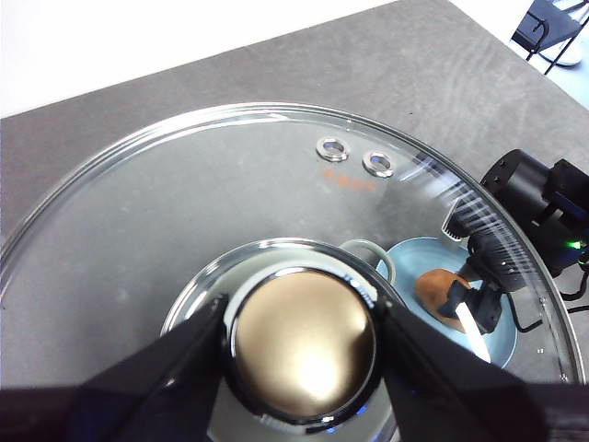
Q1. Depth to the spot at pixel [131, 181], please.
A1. around 20.1 cm

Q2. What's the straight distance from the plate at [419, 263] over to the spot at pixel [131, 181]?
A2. around 36.9 cm

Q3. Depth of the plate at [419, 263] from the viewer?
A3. around 48.9 cm

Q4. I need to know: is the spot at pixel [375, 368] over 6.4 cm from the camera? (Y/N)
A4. Y

